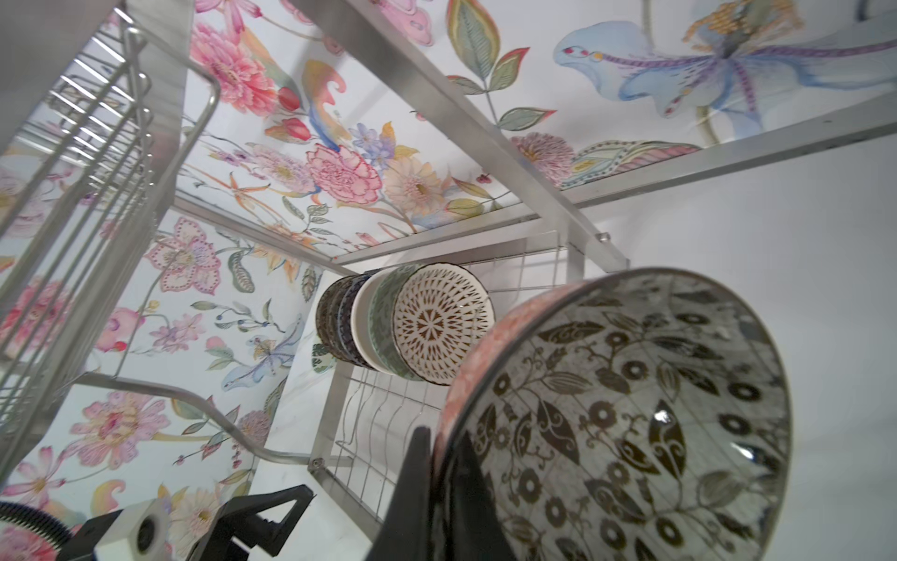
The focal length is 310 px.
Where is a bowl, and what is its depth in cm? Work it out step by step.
Position in the image: (444, 314)
Edges: (405, 362), (470, 273)
Size in pixels = sqrt((470 - 405)^2 + (362 - 273)^2) = 110 px
Physical size: about 10.5 cm
Distance = focal length * physical size / size in pixels = 310 * 10.5 / 110 = 29.6 cm
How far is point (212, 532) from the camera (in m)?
0.274
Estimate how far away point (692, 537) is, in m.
0.110
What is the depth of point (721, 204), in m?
0.245
